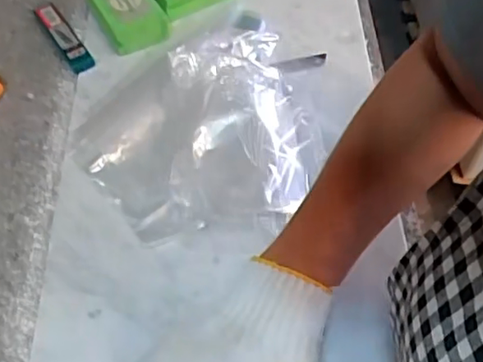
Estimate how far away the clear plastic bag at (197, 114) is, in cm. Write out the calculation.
Opposite edges: (72, 138), (313, 138)
True span ≈ 22.4 cm
Span in pixels = 313 - 72 = 241 px
Focal length ≈ 600 px
Distance = focal length · true span / span in pixels = 600 · 22.4 / 241 = 55.8 cm
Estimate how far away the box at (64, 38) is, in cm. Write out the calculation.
Opposite edges: (42, 5), (86, 71)
True span ≈ 8.3 cm
Span in pixels = √((86 - 42)² + (71 - 5)²) = 79 px
Distance = focal length · true span / span in pixels = 600 · 8.3 / 79 = 63.0 cm
